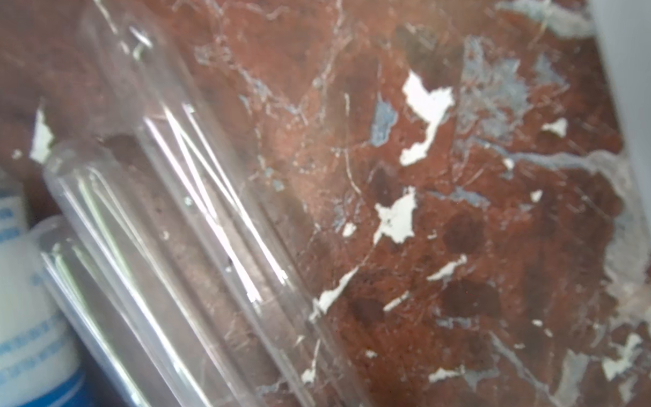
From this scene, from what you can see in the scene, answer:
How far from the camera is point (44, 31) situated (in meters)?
0.087

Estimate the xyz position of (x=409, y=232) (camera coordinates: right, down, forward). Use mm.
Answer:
(20, 6, 83)

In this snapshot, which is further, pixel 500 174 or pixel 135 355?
pixel 135 355

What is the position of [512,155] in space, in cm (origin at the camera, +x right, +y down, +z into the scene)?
(4.1, -1.0, 7.6)

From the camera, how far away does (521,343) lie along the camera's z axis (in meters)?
0.084

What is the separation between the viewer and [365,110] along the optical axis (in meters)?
0.079

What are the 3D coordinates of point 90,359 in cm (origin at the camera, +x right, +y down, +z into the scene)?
(-6.1, 3.9, 9.9)

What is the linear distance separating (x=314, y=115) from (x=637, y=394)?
0.104 meters

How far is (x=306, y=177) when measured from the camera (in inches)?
3.32

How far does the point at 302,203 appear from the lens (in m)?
0.086

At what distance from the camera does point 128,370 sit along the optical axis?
0.330 feet

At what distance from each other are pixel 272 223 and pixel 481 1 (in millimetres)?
62

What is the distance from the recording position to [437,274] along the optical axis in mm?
84

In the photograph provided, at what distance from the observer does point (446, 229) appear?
8.1 centimetres

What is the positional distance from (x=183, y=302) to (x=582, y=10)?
10.7cm

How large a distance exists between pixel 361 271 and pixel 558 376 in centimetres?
5.7

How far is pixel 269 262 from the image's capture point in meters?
0.090

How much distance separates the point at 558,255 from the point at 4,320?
0.119 m

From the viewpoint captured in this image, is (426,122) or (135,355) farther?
(135,355)
